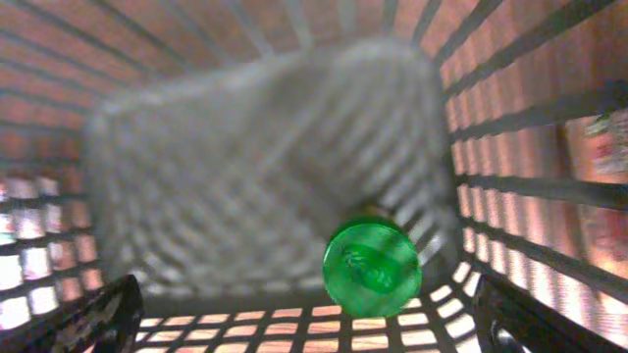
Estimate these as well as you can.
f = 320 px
Depth-wise, the point at (363,67) exceeds the point at (544,32) by 0.147 m.
Depth-wise, of the point at (426,284) and the point at (409,255), the nearer is the point at (409,255).
In the real scene, the point at (153,278) and the point at (426,284) are separated by 0.274 m, point to point.
Of the point at (153,278) and the point at (425,224), the one sitting further away is the point at (153,278).
The distance between the lens and the point at (266,101) is 0.304 m.
The point at (409,255) and the point at (363,67) are 0.171 m apart.
